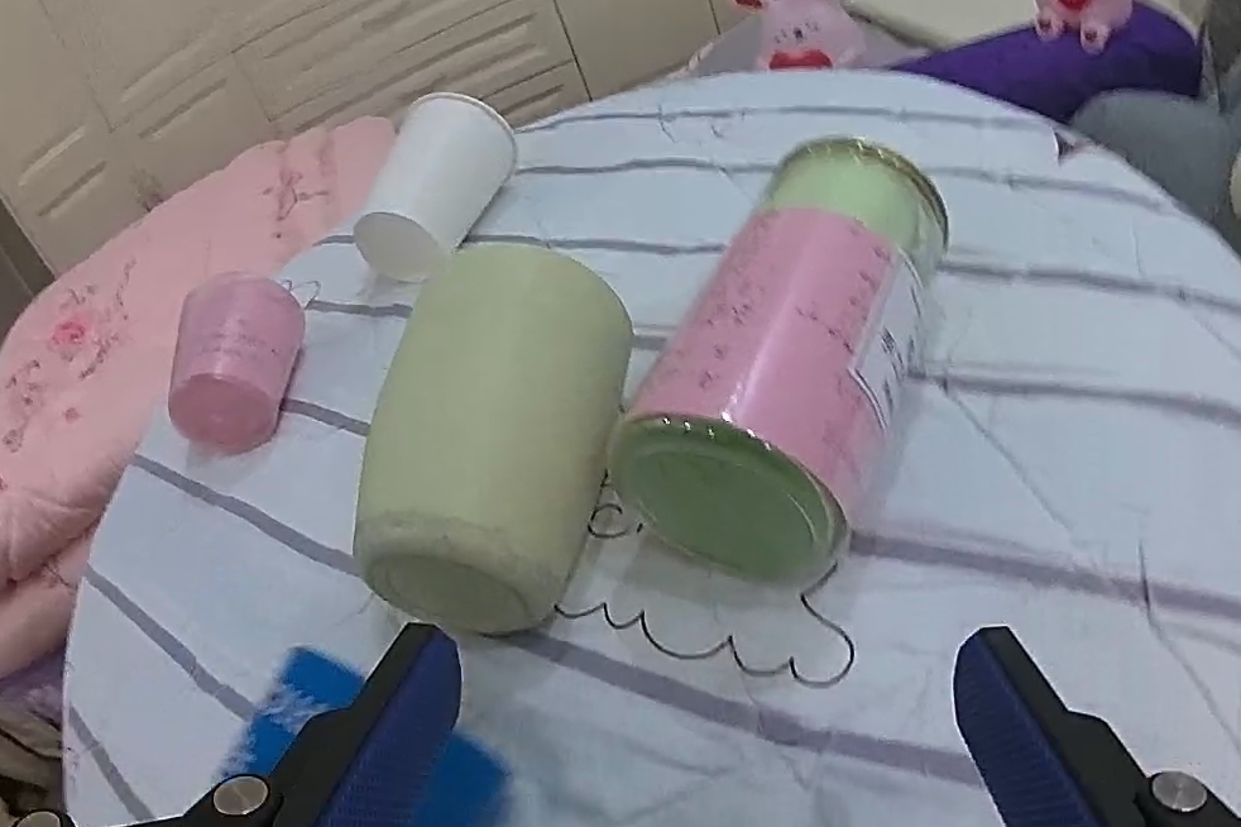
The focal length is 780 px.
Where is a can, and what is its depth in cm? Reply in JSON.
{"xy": [748, 444], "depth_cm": 17.5}
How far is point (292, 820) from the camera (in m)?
0.068
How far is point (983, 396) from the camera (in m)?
0.237
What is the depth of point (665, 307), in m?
0.310
